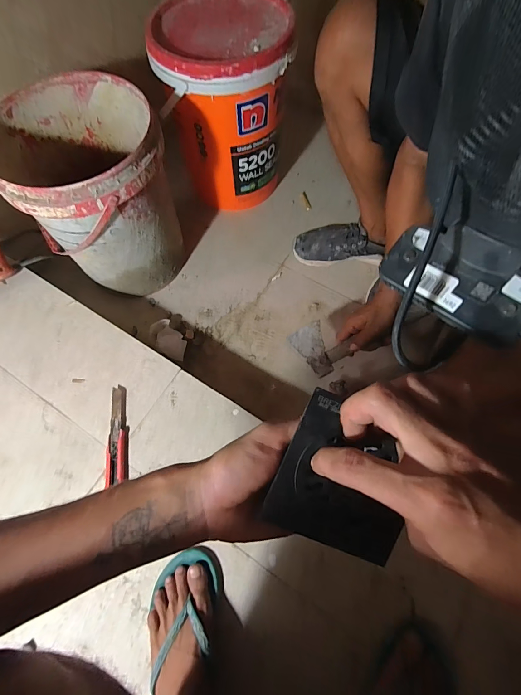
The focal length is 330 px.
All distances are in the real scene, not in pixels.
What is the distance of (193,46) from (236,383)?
721mm

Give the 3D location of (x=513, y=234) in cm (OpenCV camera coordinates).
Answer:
(15.6, -7.0, 20.5)

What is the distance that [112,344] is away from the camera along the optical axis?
66.9cm

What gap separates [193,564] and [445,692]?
15.34 inches

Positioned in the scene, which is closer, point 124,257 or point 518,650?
point 518,650

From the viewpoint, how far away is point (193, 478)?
22.1 centimetres

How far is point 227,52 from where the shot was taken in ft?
2.08

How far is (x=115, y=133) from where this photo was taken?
732 mm

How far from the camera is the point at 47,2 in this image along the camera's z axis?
63.9cm

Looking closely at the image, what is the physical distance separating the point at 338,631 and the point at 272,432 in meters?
0.48

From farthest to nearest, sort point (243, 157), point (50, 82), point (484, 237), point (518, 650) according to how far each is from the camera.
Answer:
point (243, 157)
point (50, 82)
point (518, 650)
point (484, 237)

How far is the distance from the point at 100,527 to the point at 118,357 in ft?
1.63

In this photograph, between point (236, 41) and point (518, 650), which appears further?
point (236, 41)

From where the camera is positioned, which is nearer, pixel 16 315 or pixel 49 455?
pixel 49 455

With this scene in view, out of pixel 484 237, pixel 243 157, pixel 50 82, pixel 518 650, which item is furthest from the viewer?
pixel 243 157

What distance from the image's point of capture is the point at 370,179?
659 millimetres

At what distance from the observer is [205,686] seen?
453 mm

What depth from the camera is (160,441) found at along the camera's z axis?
1.974ft

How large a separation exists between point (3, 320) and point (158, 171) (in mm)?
468

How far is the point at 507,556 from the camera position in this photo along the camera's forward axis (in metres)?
0.15

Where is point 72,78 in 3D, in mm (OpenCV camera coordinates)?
(-377, -539, 635)

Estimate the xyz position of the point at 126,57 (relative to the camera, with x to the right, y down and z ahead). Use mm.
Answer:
(-362, -780, 855)

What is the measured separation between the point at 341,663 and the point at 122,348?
0.64 metres
